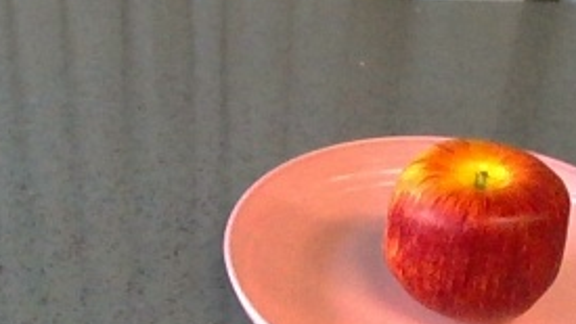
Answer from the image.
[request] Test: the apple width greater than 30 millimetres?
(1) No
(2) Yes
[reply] 2
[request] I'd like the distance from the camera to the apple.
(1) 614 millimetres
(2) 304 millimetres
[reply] 2
